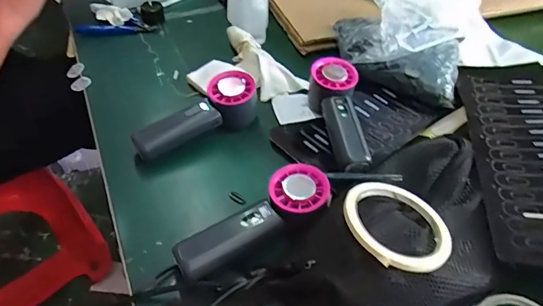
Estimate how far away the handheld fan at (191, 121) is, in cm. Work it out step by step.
Edge pixels: (131, 135), (256, 92)
Real size ≈ 15.5 cm
Apparent size = √((256 - 131)² + (135 - 92)²) = 132 px
Focal length ≈ 410 px
Depth = focal length · real size / apparent size = 410 · 15.5 / 132 = 48.1 cm
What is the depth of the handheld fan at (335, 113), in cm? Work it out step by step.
Edge pixels: (328, 56), (346, 171)
Real size ≈ 13.8 cm
Apparent size = √((346 - 328)² + (171 - 56)²) = 116 px
Depth = focal length · real size / apparent size = 410 · 13.8 / 116 = 48.8 cm
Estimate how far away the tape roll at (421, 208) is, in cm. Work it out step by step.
Edge pixels: (353, 187), (442, 266)
Real size ≈ 10.4 cm
Apparent size = √((442 - 353)² + (266 - 187)²) = 119 px
Depth = focal length · real size / apparent size = 410 · 10.4 / 119 = 35.8 cm
